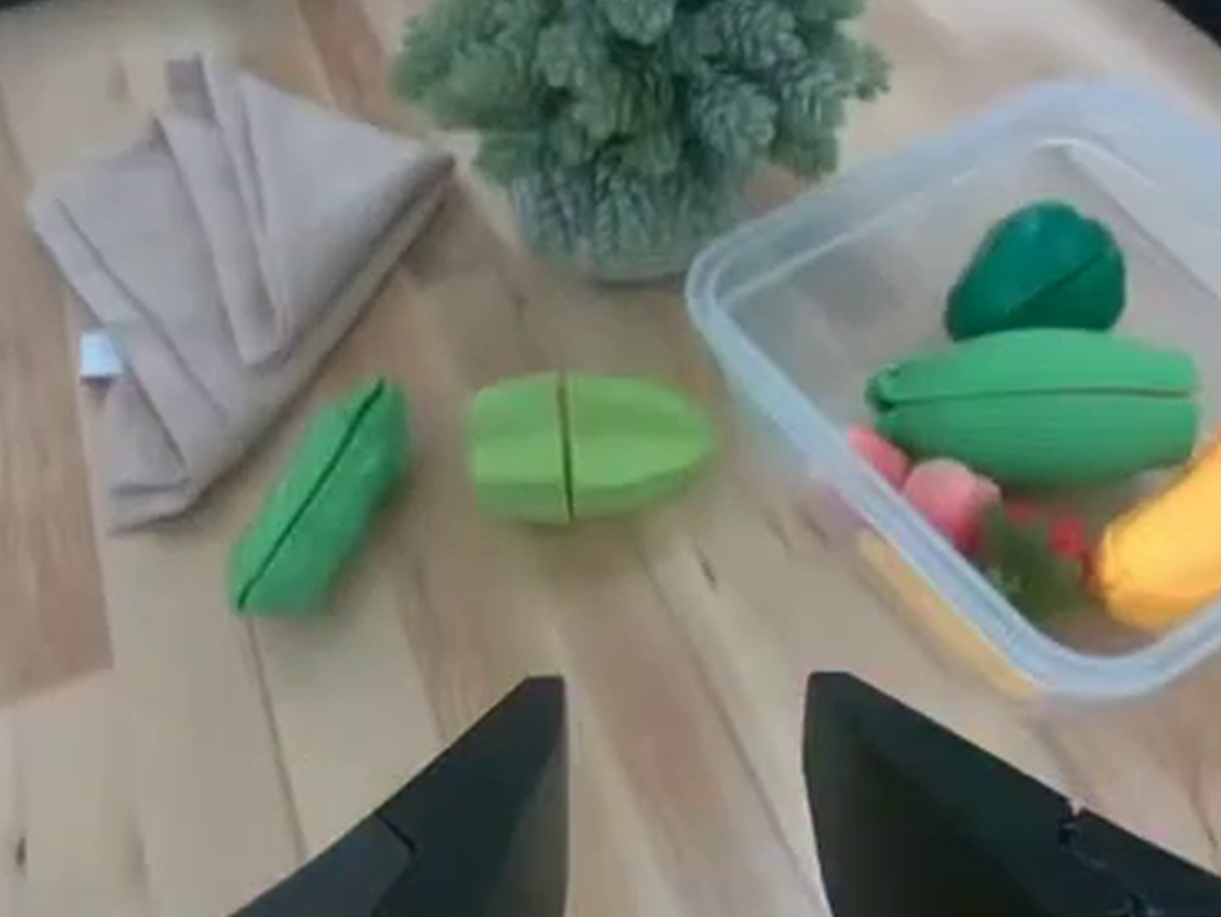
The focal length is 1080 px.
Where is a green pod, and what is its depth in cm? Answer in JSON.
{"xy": [299, 541], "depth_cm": 31.9}
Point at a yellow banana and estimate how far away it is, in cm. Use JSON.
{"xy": [1202, 534], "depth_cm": 28.8}
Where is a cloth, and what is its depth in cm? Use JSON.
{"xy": [226, 240], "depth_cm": 40.3}
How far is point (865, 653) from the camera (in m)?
0.32
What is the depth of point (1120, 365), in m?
0.31
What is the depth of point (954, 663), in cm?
31.2
